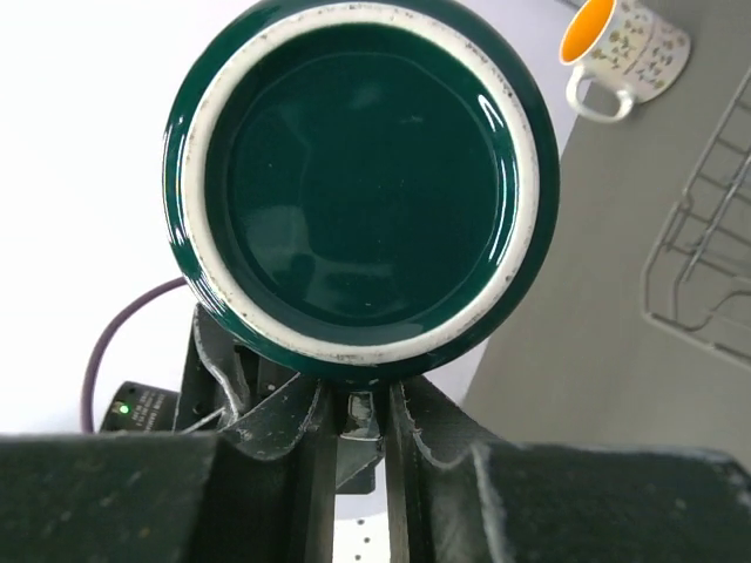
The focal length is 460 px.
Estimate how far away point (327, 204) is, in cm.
9.6
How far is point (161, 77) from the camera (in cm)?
62.7
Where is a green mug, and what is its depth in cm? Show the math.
Location: (360, 178)
Edge pixels: (163, 194), (557, 194)
Apparent size = 557 - 163 = 394 px
Real size ≈ 7.8 cm
Distance from the camera = focal length × real size / apparent size = 460 × 7.8 / 394 = 9.1 cm
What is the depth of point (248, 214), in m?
0.095
